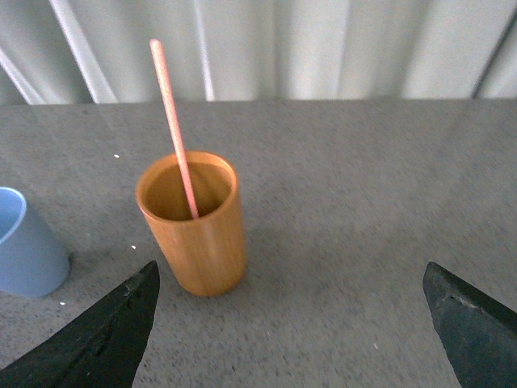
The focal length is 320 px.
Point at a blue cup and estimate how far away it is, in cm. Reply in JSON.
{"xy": [25, 246], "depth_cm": 27.7}
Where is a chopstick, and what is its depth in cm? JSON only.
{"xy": [173, 122], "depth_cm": 26.3}
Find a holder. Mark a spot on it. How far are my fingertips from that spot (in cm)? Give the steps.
Where the fingertips would meet: at (284, 270), depth ≈ 10.0 cm
Holder: at (195, 229), depth ≈ 23.6 cm
Ahead = object depth - fingertip depth = 23.6 - 10.0 = 13.6 cm
Right of the fingertips ≈ -5.4 cm
Down from the fingertips ≈ 0.1 cm
Straight-line distance = √(ahead² + right² + down²) = √(13.6² + (-5.4)² + 0.1²) = 14.6 cm
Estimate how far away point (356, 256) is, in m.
0.354
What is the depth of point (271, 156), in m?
0.459
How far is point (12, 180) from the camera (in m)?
0.454
